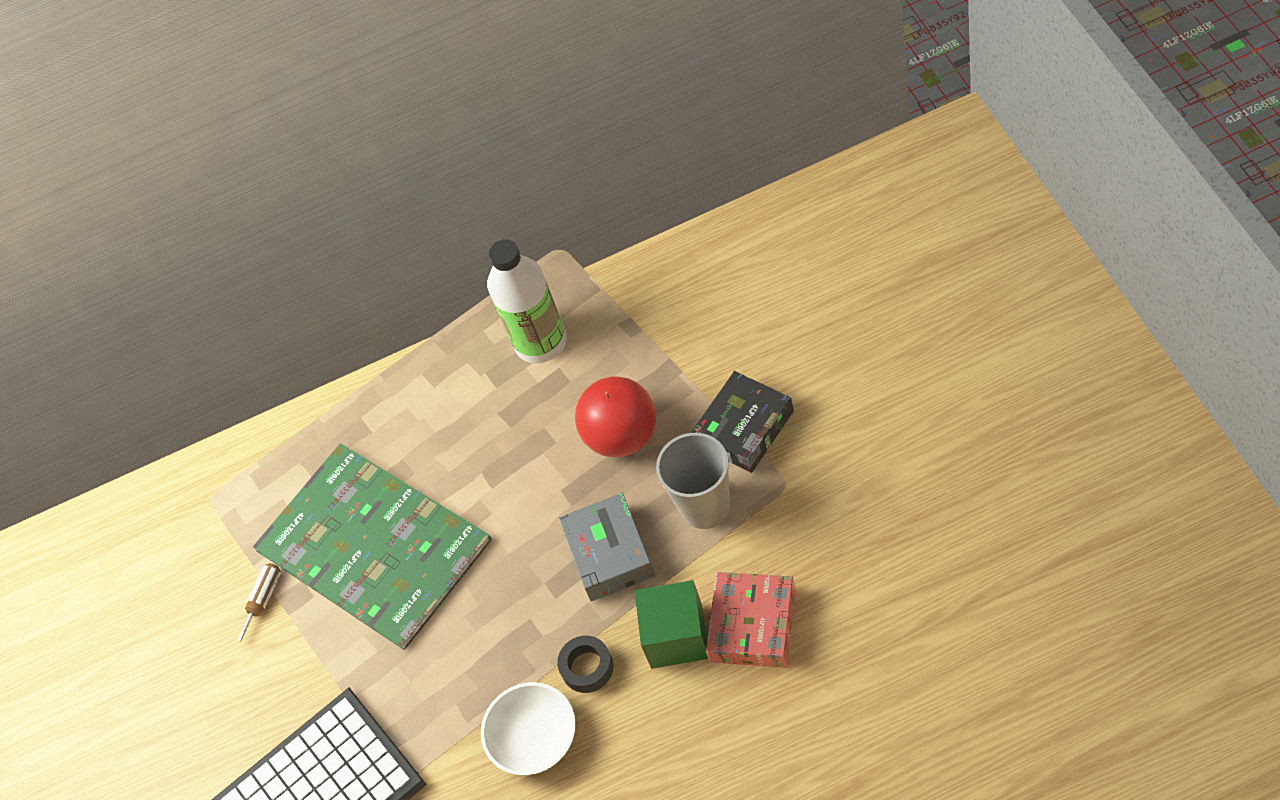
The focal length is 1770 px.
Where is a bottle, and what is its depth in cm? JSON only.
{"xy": [525, 304], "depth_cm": 181.3}
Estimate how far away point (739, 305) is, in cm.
190.0
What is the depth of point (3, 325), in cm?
200.6
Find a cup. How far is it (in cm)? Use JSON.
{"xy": [694, 474], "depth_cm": 177.2}
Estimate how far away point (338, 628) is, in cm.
178.5
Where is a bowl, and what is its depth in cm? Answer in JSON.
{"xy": [528, 728], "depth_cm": 169.1}
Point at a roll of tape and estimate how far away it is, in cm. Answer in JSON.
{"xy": [590, 679], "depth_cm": 168.8}
